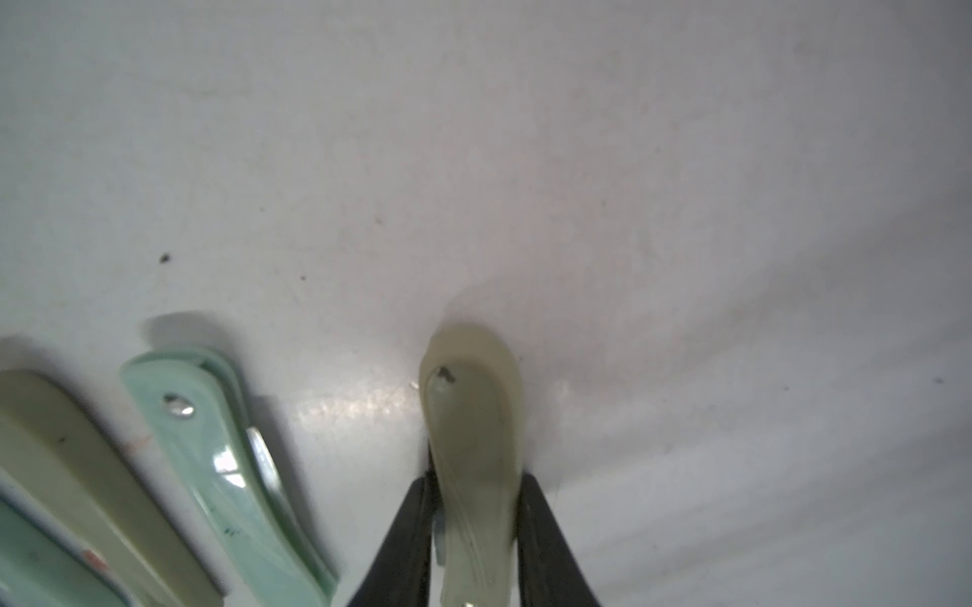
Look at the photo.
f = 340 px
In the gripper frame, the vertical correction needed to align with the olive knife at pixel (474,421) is 3.2 centimetres up.
